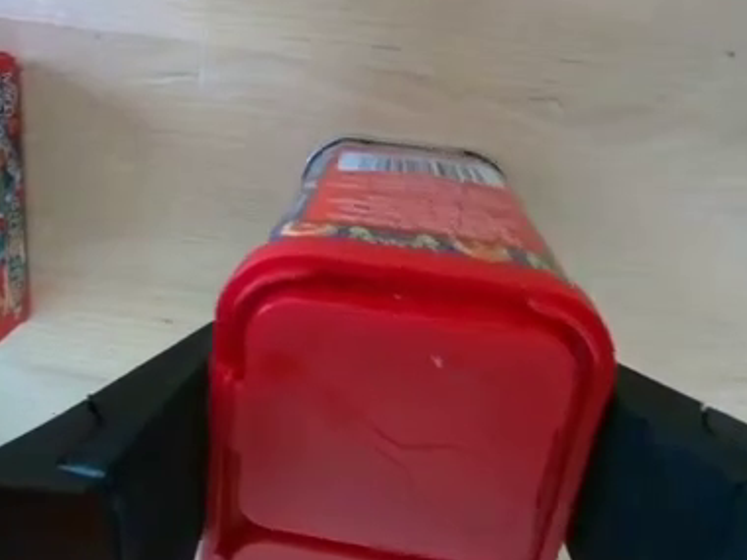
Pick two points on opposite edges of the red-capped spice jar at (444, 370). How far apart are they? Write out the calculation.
Real size ≈ 4.7 cm
Opposite edges: (212, 359), (611, 378)
Apparent size = √((611 − 212)² + (378 − 359)²) = 399 px
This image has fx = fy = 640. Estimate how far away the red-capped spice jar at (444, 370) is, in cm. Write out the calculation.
Distance = focal length × real size / apparent size = 640 × 4.7 / 399 = 7.5 cm
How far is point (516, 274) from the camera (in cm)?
7.5
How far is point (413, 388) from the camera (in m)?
0.075
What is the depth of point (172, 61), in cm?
14.6
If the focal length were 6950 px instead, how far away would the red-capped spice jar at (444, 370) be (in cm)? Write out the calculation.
Distance = focal length × real size / apparent size = 6950 × 4.7 / 399 = 81.9 cm
